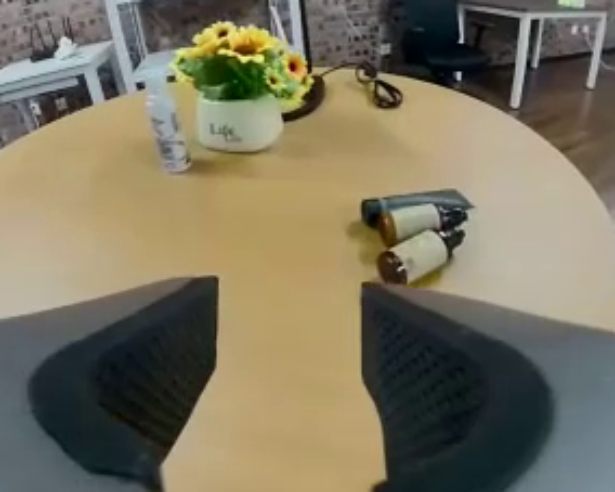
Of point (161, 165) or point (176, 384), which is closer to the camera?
point (176, 384)

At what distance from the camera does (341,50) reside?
2.176 meters

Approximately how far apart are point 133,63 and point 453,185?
7.552 feet

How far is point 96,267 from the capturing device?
1.001 feet

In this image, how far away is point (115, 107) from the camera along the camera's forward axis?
0.645 meters

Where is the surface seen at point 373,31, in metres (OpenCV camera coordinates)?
(0.543, -1.613, 2.124)

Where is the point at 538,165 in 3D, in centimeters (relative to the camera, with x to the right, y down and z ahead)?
(29.3, -8.0, 36.3)

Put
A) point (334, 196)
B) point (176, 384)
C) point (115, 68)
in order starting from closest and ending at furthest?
point (176, 384) < point (334, 196) < point (115, 68)

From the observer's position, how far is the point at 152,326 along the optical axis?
79mm

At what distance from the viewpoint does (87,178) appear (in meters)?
0.424

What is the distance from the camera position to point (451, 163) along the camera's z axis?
1.273 feet

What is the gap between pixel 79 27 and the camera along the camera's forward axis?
1.596m

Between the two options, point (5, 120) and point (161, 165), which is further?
point (5, 120)

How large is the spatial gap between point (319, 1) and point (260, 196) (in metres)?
2.244

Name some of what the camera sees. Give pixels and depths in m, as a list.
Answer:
- tube (427, 198): 0.309 m
- brown bottle (414, 256): 0.255 m

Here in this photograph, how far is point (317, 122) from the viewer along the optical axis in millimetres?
505

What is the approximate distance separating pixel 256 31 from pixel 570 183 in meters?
0.444

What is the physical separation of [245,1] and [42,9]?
149.1cm
